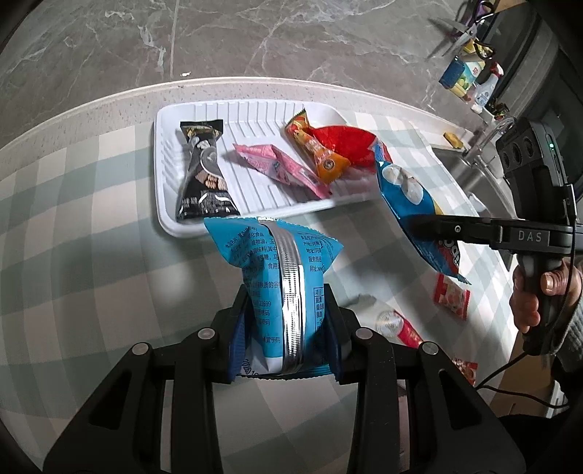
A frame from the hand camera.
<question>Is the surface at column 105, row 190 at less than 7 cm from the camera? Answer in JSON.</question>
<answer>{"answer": false}</answer>
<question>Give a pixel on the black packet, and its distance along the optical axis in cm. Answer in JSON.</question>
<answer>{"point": [204, 175], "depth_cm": 17.9}</answer>
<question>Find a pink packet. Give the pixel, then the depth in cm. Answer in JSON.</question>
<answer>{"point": [276, 168], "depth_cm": 23.5}</answer>
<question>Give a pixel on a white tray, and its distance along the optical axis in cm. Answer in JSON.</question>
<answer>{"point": [166, 153], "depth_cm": 19.6}</answer>
